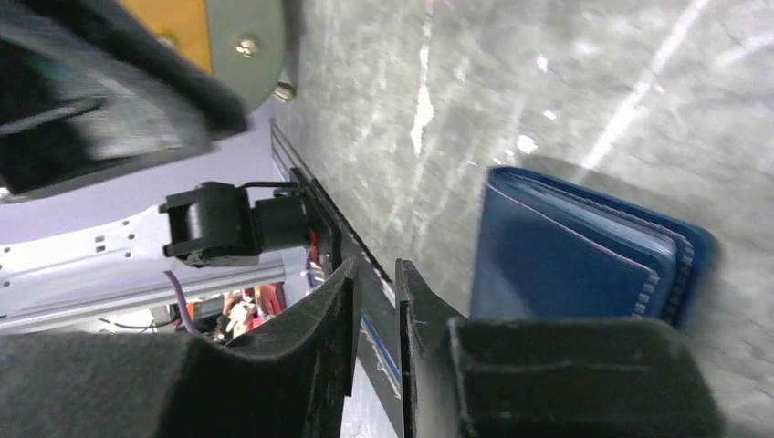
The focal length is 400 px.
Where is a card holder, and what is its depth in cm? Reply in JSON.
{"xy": [584, 255], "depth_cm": 11.2}
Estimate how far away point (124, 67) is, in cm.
12.1
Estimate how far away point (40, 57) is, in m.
0.122
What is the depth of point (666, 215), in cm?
10.5
